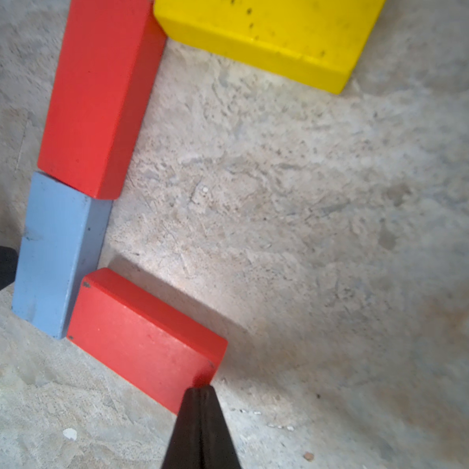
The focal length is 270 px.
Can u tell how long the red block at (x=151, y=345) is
about 2.3 inches
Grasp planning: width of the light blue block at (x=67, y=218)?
about 1.2 inches
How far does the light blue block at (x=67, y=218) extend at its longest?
about 2.3 inches
